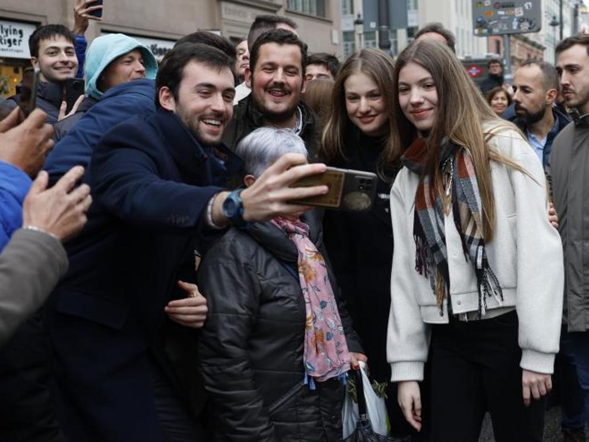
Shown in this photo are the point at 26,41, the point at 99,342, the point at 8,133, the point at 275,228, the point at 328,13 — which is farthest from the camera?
the point at 328,13

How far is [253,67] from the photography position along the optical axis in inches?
162

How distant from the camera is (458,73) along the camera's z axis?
10.6 feet

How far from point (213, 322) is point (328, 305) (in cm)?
49

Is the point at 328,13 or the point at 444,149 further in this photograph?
the point at 328,13

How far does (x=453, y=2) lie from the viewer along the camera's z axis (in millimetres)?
58090

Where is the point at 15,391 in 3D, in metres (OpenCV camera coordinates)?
(-0.83, 0.50, 2.41)

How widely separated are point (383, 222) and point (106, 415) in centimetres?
168

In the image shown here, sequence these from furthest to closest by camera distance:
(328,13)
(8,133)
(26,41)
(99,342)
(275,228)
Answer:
(328,13), (26,41), (275,228), (99,342), (8,133)

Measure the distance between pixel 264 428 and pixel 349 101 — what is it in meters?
1.68

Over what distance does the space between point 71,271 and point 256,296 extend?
72 centimetres

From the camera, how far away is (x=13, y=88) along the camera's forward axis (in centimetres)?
1191

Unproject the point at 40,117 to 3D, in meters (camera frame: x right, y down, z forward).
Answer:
(-0.64, -0.26, 2.06)

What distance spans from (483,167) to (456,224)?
0.79 feet

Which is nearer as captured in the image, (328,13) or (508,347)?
(508,347)

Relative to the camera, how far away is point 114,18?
16.1m

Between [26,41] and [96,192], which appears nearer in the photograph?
[96,192]

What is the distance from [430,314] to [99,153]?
1.51 meters

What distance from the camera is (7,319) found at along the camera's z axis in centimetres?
167

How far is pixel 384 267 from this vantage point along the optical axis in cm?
381

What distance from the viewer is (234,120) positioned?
4.10m

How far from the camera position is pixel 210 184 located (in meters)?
2.68

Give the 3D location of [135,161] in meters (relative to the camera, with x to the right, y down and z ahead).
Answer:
(-0.45, -0.17, 2.32)
